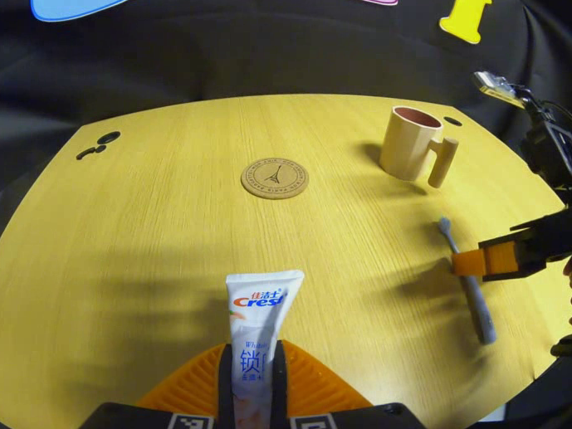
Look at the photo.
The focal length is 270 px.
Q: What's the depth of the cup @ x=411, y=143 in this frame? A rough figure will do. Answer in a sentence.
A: The cup @ x=411, y=143 sits 13 inches from the camera.
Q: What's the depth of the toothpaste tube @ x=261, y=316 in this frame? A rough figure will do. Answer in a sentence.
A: The toothpaste tube @ x=261, y=316 sits 5 inches from the camera.
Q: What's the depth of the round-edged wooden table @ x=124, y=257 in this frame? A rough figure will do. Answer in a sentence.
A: The round-edged wooden table @ x=124, y=257 sits 10 inches from the camera.
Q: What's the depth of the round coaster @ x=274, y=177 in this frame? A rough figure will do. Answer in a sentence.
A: The round coaster @ x=274, y=177 sits 14 inches from the camera.
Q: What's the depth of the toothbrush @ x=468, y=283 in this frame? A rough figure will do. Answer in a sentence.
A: The toothbrush @ x=468, y=283 sits 10 inches from the camera.
